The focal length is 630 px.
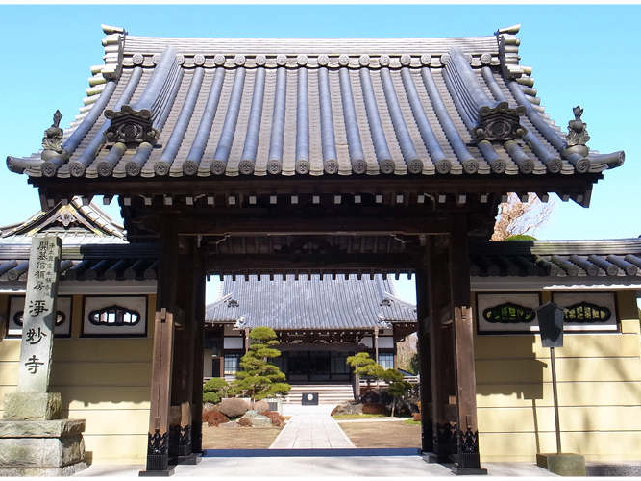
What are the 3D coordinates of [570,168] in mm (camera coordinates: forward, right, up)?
(6314, 2513, 721)

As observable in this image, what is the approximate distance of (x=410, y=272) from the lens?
10.0 meters

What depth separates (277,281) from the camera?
4401cm

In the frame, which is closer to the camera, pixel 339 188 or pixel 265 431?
pixel 339 188

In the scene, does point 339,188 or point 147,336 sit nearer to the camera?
point 339,188

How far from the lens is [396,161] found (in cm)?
674

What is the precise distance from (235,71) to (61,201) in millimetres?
4622

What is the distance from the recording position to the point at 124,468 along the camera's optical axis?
8108mm

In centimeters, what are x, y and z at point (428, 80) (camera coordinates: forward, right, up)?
(1004, 172, 256)

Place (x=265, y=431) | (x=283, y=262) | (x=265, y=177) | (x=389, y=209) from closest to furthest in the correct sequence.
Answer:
(x=265, y=177) < (x=389, y=209) < (x=283, y=262) < (x=265, y=431)

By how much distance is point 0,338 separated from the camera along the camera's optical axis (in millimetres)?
9023

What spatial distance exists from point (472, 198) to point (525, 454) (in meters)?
3.82

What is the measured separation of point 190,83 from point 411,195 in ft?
15.4

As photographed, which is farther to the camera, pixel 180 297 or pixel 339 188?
pixel 180 297

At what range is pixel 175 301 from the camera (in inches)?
295

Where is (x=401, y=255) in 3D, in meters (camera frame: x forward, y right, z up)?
(9.88, 1.27, -0.23)

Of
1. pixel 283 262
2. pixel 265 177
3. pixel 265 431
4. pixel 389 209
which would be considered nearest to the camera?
pixel 265 177

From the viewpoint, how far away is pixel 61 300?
29.5 feet

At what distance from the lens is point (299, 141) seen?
735 cm

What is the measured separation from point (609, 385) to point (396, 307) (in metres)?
29.5

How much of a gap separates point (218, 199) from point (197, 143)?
0.82 m

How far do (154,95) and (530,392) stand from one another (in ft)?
21.7

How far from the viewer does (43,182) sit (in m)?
6.41
